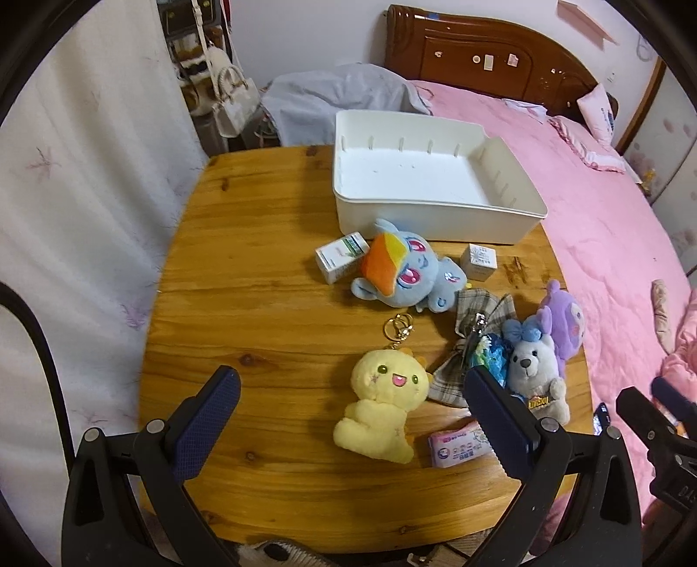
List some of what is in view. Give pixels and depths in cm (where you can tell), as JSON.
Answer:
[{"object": "tissue pack", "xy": [456, 445], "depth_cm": 22.7}, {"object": "plaid cloth", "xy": [469, 302], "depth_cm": 28.2}, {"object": "purple plush", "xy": [561, 322], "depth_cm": 24.6}, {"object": "empty white bin", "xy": [434, 218], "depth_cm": 32.1}, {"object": "white bear", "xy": [536, 371], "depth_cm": 22.8}, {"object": "white curtain", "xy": [87, 218]}]

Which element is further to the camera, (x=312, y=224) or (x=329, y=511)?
(x=312, y=224)

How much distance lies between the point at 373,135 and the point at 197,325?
0.435 meters

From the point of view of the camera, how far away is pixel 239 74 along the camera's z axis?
60.3 centimetres

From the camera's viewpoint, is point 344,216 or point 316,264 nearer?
point 344,216

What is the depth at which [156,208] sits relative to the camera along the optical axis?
0.441 meters

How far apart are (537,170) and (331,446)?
3.214 feet

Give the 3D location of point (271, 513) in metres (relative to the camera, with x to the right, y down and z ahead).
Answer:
(-0.086, 0.246, 0.212)

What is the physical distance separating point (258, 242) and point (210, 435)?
324 mm

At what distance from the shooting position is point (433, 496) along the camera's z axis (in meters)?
0.223

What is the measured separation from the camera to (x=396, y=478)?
23.6 centimetres

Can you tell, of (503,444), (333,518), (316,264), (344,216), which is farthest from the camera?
(316,264)

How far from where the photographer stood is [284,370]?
0.289 metres

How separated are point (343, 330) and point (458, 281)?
145 mm

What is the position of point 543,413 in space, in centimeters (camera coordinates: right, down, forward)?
(21.0, 13.2, 21.2)

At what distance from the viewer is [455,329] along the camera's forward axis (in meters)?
0.288

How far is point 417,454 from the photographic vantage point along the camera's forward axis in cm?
24.8

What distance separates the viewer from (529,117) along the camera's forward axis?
0.895 metres
